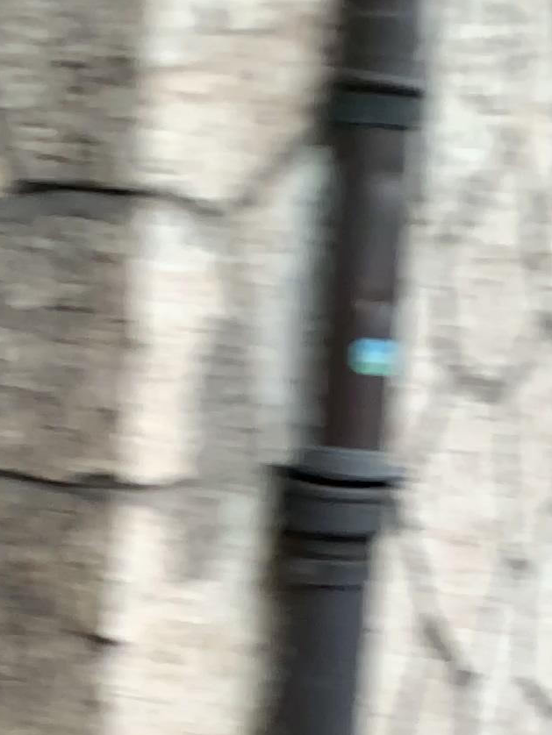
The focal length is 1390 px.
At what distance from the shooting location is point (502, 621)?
237 cm

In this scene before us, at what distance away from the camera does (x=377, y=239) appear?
5.47 feet

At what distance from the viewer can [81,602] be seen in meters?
1.53

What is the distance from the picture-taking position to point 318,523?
174cm

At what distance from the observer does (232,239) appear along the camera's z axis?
150cm

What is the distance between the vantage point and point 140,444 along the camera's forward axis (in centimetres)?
148

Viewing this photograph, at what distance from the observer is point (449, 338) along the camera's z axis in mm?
1988

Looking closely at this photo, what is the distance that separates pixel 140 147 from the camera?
1.46 metres

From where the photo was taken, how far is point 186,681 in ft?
5.07
